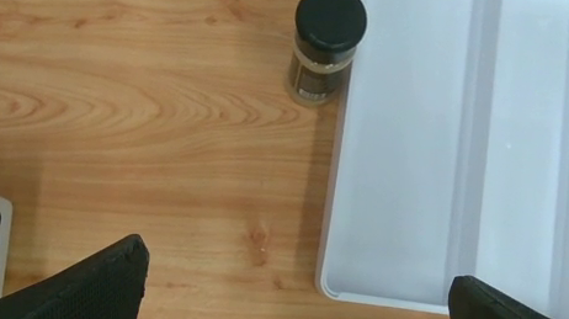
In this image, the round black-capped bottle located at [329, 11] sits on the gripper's right.
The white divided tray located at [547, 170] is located 32.4 cm from the end effector's fingertips.
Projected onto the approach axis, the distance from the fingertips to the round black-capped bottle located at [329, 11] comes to 19.7 cm.
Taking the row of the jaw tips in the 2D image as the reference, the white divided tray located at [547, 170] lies above it.
